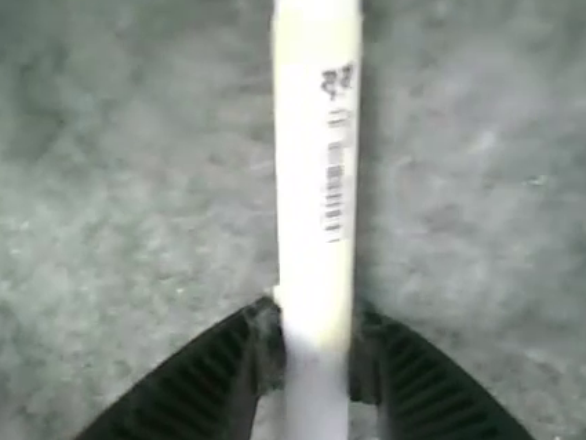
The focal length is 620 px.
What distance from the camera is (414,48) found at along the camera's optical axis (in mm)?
87

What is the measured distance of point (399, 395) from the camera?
0.322ft

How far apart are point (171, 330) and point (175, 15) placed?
59 mm

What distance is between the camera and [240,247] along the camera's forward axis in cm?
10.8

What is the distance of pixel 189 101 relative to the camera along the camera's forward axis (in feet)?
0.313

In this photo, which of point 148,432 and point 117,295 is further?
point 117,295

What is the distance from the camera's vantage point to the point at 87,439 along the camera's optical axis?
0.088m

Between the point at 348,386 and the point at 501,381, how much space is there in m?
0.030

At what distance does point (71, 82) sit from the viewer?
0.096 metres

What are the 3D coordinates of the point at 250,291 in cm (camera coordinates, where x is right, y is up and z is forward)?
(-0.8, -1.3, 11.1)

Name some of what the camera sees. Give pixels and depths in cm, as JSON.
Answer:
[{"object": "white pen", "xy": [317, 95], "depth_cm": 8.3}]

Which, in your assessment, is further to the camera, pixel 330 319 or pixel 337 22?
pixel 330 319

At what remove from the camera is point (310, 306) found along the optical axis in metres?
0.102

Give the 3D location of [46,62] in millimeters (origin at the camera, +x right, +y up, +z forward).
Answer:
(-36, 23, 95)

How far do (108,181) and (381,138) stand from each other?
4.5cm

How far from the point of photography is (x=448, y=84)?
3.50 inches
